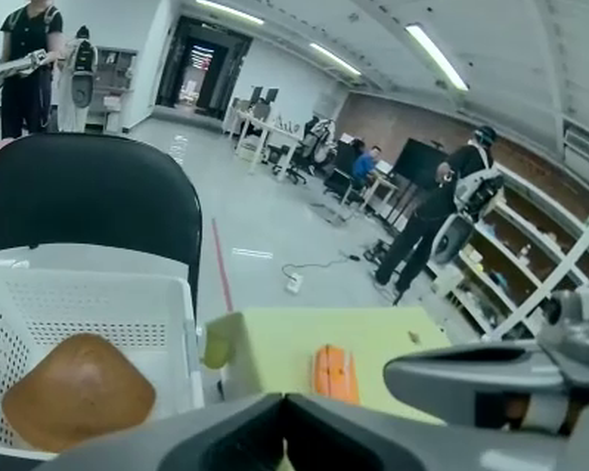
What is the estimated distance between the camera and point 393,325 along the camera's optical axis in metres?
0.81

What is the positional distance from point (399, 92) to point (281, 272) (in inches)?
214.48

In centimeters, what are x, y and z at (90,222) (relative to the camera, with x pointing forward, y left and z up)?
(28.6, 32.7, 3.8)

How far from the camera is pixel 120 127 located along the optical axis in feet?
9.32

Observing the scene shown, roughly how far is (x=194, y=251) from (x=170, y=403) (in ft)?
0.98

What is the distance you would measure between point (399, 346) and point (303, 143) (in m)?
3.68

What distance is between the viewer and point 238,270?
1366 millimetres

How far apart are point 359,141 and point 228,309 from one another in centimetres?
430.1

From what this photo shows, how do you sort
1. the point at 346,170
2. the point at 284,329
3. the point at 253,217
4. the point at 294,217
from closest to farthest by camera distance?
the point at 284,329, the point at 253,217, the point at 294,217, the point at 346,170

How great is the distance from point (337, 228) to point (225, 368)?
241.1 cm

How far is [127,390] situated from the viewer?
0.27 m

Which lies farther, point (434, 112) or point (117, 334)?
point (434, 112)

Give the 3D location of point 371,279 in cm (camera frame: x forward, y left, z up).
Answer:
(205.8, -74.2, -40.8)

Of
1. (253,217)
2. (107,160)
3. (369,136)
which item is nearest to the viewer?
(107,160)

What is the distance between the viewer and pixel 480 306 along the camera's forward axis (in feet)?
8.11

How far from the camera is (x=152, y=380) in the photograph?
32.9 cm

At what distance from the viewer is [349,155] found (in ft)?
9.66

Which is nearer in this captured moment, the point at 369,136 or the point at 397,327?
the point at 397,327

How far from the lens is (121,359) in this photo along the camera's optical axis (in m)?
0.30

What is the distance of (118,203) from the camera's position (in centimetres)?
30.7

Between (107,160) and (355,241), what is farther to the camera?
(355,241)

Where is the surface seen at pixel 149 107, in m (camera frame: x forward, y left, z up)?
(4.100, 3.004, 2.910)

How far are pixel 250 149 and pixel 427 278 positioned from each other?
3560mm
